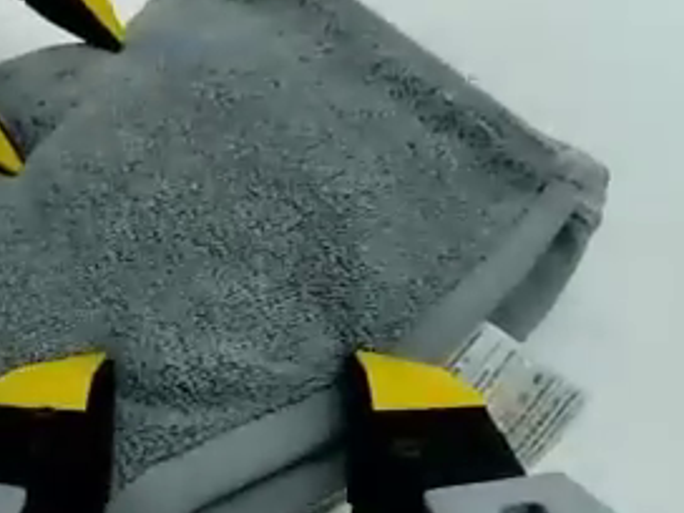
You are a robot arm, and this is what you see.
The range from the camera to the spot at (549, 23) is 10.2 inches.
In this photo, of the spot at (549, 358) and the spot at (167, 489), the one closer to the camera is the spot at (167, 489).
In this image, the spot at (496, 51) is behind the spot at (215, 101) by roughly 3.0 inches.
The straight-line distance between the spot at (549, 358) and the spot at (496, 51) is 5.9 inches.
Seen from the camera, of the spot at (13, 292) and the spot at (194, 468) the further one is the spot at (13, 292).
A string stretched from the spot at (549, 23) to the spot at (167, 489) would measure 11.0 inches.
